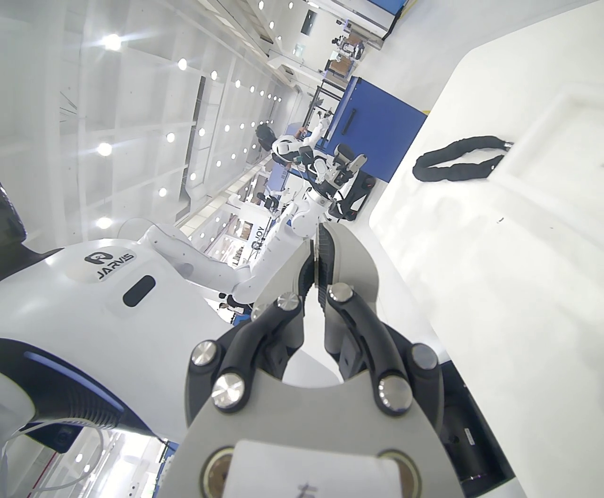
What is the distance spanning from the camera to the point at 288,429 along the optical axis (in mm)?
53

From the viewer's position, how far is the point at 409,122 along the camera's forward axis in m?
1.122

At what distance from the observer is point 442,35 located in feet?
7.361

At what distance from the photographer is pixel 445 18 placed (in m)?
2.336

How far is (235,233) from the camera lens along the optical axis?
5.776 meters

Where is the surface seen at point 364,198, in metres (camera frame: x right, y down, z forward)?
(0.509, -0.354, 1.854)

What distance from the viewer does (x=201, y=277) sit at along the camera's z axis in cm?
60.3

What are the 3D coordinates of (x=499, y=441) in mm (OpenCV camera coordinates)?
(213, 215, 221)

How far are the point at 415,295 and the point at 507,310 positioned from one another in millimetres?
164

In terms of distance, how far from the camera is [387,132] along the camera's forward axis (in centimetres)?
114.0

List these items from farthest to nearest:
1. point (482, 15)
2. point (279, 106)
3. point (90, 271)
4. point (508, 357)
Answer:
point (279, 106)
point (482, 15)
point (90, 271)
point (508, 357)

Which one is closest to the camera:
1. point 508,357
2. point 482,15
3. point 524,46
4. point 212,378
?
point 212,378

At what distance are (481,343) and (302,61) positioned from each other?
24.333 ft

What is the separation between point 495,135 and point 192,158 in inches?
225.42

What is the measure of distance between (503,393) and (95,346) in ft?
1.617

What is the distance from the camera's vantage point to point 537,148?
297 millimetres

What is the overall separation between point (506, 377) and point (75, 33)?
4.488 meters

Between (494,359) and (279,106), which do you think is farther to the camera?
(279,106)

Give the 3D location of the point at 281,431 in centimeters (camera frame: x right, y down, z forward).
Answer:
(-0.5, 4.5, 5.2)

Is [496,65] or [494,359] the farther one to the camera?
[496,65]

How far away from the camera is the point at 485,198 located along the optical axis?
387mm

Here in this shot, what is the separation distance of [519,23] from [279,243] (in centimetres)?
211.3

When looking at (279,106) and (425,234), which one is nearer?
(425,234)
